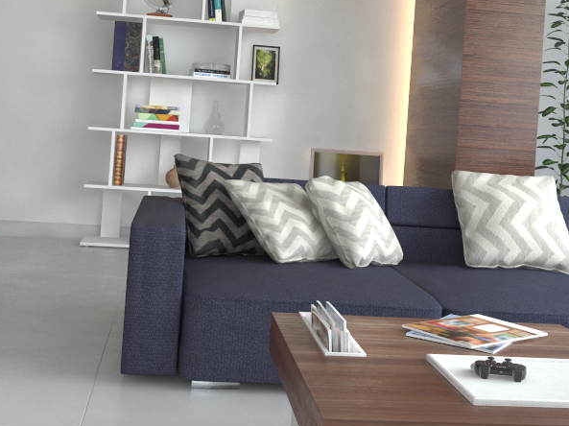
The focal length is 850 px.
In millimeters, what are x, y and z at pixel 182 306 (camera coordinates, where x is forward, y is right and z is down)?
(2943, -347, 316)

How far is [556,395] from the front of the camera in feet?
5.59

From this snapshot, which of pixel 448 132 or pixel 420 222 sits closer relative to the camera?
pixel 420 222

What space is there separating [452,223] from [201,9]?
2.46m

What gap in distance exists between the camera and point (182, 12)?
550cm

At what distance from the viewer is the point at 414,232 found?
3.62 metres

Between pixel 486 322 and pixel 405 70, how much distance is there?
3.69 metres

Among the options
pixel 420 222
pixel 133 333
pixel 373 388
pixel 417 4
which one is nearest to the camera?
pixel 373 388

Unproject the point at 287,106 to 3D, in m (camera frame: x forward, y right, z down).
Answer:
(5.66, 0.02, -0.72)

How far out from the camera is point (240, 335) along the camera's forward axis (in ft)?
8.73

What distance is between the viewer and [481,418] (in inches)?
61.0

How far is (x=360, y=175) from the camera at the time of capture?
18.9ft

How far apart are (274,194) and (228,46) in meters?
2.51

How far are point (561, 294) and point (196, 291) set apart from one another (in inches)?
50.6

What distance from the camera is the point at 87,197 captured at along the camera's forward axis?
556 centimetres

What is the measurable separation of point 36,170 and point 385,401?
4332 mm

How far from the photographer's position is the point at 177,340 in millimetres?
2700

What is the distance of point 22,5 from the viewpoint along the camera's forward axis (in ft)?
17.6

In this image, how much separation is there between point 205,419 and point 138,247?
0.56m

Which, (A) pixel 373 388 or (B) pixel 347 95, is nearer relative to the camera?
(A) pixel 373 388

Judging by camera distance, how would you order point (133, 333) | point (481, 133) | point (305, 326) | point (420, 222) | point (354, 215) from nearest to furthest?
1. point (305, 326)
2. point (133, 333)
3. point (354, 215)
4. point (420, 222)
5. point (481, 133)

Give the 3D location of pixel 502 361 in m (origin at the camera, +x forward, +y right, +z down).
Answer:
(1.93, 0.48, 0.33)
